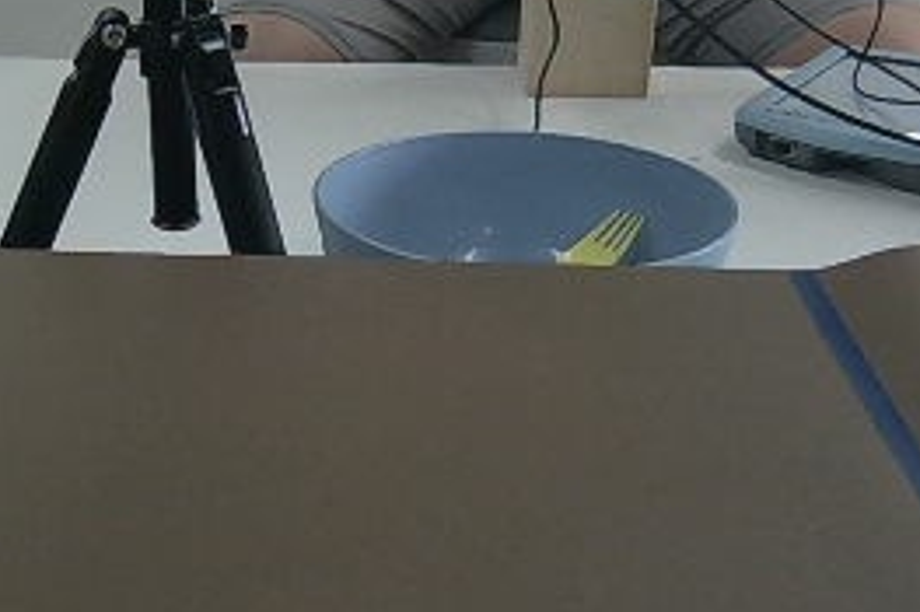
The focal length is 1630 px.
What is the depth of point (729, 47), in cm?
139.7
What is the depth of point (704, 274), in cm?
65.7
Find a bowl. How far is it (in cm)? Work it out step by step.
Location: (515, 197)
Opposite edges: (316, 194), (732, 201)
Size in pixels = sqrt((732 - 316)^2 + (201 - 194)^2) = 416 px
Actual size: about 19.6 cm
Distance from the camera = focal length * actual size / size in pixels = 1630 * 19.6 / 416 = 76.8 cm
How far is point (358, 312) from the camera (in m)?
0.623
